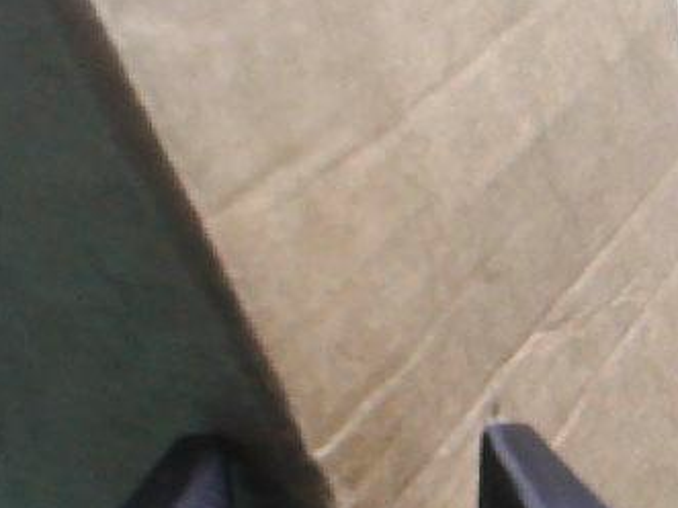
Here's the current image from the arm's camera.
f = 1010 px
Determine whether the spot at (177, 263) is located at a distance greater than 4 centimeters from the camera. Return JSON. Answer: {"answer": true}
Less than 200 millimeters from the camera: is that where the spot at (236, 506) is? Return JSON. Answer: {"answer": true}
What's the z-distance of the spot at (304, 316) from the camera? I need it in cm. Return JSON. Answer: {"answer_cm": 11.6}
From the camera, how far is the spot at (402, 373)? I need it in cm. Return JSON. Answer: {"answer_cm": 13.2}
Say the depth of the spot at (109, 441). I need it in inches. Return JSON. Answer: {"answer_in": 5.2}
